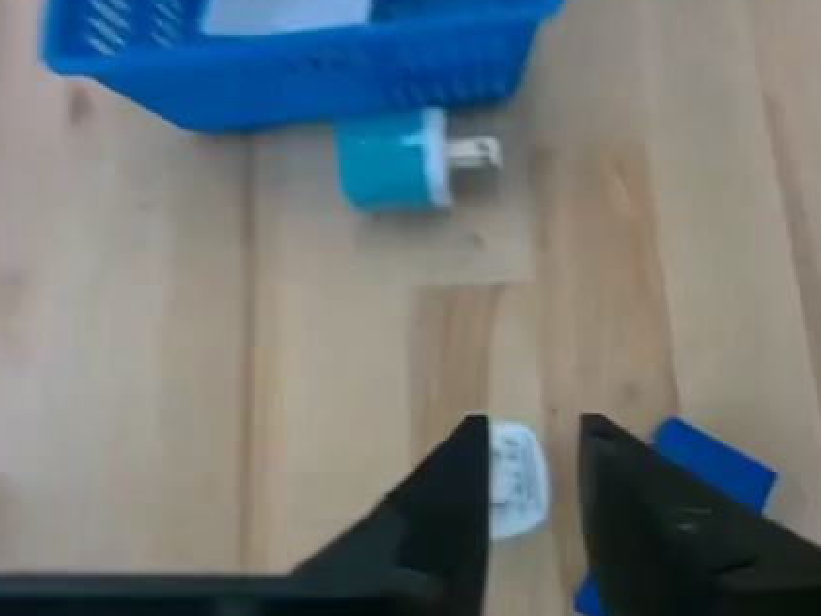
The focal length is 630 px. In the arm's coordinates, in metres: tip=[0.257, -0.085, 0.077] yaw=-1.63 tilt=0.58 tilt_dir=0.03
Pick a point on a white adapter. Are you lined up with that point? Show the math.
White adapter: at (515, 484)
Where the gripper would land: (532, 454)
Gap right in the image ≈ -0.005 m
Gap up in the image ≈ -0.008 m
Image right, in the arm's axes = (cos(yaw), sin(yaw)) = (cos(-1.63), sin(-1.63)) = (-0.059, -0.998)
Image up, in the arm's axes = (-sin(yaw), cos(yaw)) = (0.998, -0.059)
Move = gap right * image right + gap up * image up = -0.005 * (-0.059, -0.998) + (-0.008) * (0.998, -0.059) = (-0.008, 0.005) m
Target = tip + move = (0.257, -0.085) + (-0.008, 0.005) = (0.249, -0.080) m
Distance to move = sqrt((-0.008)^2 + 0.005^2) = 0.009 m
Lined up (within 0.02 m)? 0.009 < 0.02, so yes
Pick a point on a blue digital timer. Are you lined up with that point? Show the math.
Blue digital timer: at (708, 461)
Where the gripper would land: (532, 454)
Gap right in the image ≈ 0.052 m
Gap up in the image ≈ -0.002 m
Image right, in the arm's axes = (cos(yaw), sin(yaw)) = (cos(-1.63), sin(-1.63)) = (-0.059, -0.998)
Image up, in the arm's axes = (-sin(yaw), cos(yaw)) = (0.998, -0.059)
Move = gap right * image right + gap up * image up = 0.052 * (-0.059, -0.998) + (-0.002) * (0.998, -0.059) = (-0.005, -0.052) m
Target = tip + move = (0.257, -0.085) + (-0.005, -0.052) = (0.252, -0.137) m
Distance to move = sqrt((-0.005)^2 + (-0.052)^2) = 0.052 m
Lined up (within 0.02 m)? 0.052 >= 0.02, so no
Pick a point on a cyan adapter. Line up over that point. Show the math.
Cyan adapter: at (396, 164)
Where the gripper would land: (532, 454)
Gap right in the image ≈ -0.040 m
Gap up in the image ≈ 0.089 m
Image right, in the arm's axes = (cos(yaw), sin(yaw)) = (cos(-1.63), sin(-1.63)) = (-0.059, -0.998)
Image up, in the arm's axes = (-sin(yaw), cos(yaw)) = (0.998, -0.059)
Move = gap right * image right + gap up * image up = -0.040 * (-0.059, -0.998) + 0.089 * (0.998, -0.059) = (0.091, 0.035) m
Target = tip + move = (0.257, -0.085) + (0.091, 0.035) = (0.348, -0.050) m
Distance to move = sqrt(0.091^2 + 0.035^2) = 0.097 m
Lined up before moving (within 0.02 m)? 0.097 >= 0.02, so no
